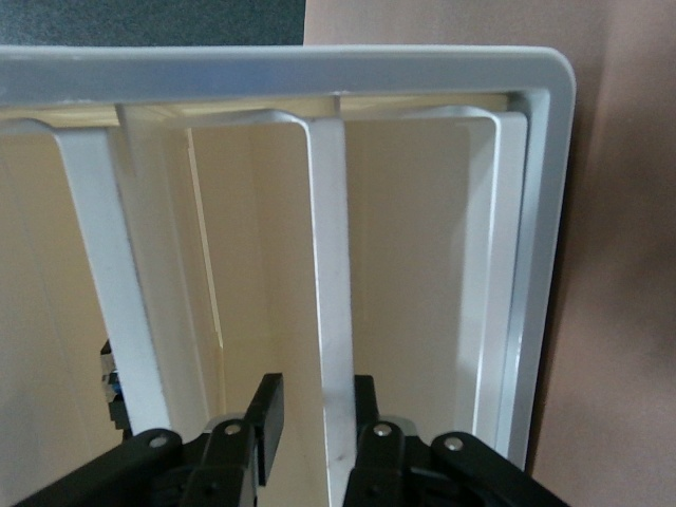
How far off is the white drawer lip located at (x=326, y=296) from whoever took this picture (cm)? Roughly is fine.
About 14 cm from the camera.
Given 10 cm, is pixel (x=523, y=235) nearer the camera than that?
No
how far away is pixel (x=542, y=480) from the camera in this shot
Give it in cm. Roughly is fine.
Looks like 19 cm.
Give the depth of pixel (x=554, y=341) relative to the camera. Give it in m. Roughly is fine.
Maybe 0.17 m.
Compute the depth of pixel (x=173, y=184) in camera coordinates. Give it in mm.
Estimated at 183 mm.
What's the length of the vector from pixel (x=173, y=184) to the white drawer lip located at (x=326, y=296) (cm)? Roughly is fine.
Just about 9 cm.
